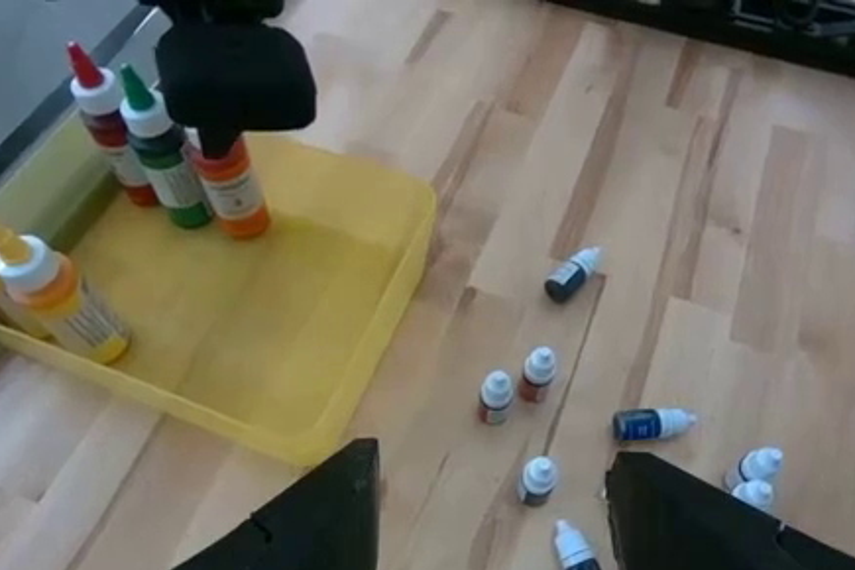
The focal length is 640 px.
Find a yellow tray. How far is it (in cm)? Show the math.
Pixel: (262, 317)
Edges: (8, 180), (390, 336)
Size in pixels = √((390 − 8)² + (336 − 180)²) = 413 px
True size ≈ 26.2 cm
Depth = focal length × true size / size in pixels = 640 × 26.2 / 413 = 40.6 cm
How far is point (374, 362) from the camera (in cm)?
39.9
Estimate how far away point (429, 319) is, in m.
0.423
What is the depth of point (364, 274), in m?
0.440
